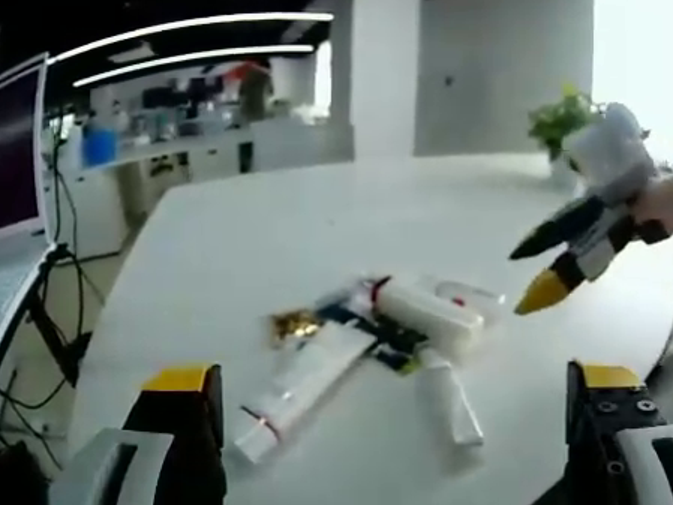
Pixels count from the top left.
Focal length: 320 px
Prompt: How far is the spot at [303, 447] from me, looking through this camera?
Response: 0.23 meters

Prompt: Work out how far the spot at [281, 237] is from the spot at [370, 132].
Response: 2.48 meters

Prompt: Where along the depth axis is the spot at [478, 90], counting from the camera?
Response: 2.61 meters

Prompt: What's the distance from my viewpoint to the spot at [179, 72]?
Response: 4.04 meters

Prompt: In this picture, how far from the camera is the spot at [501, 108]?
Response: 2.46 meters

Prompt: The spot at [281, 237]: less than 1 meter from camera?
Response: yes

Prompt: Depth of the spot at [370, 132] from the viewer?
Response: 2.80 meters

